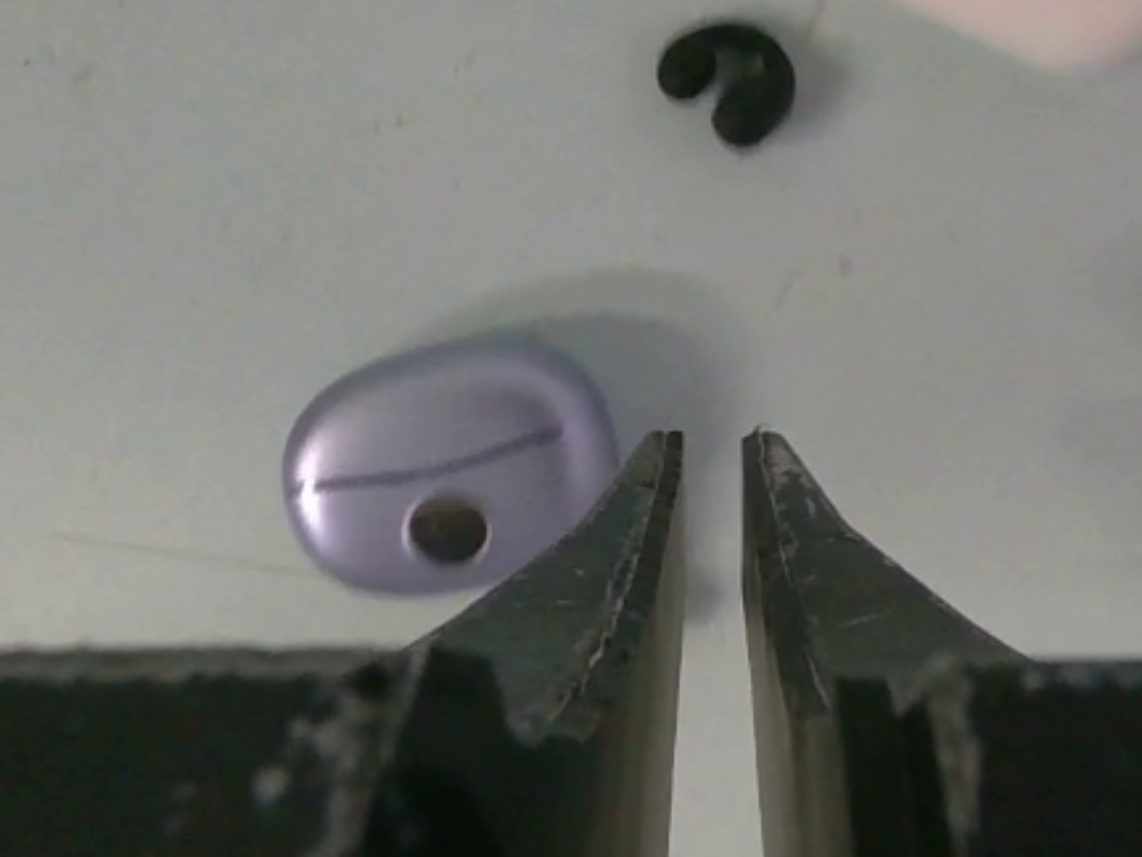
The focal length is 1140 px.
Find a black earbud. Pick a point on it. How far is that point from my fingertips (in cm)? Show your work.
Where the fingertips would meet: at (711, 456), depth ≈ 14.9 cm
Black earbud: at (725, 43), depth ≈ 22.0 cm
Forward = object depth - fingertip depth = 22.0 - 14.9 = 7.1 cm
Right of the fingertips ≈ 0.3 cm
Down from the fingertips ≈ -7.1 cm
Distance = √(forward² + right² + down²) = √(7.1² + 0.3² + (-7.1)²) = 10.0 cm
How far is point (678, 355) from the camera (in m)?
0.23
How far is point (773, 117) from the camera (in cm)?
21.9
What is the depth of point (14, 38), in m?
0.22
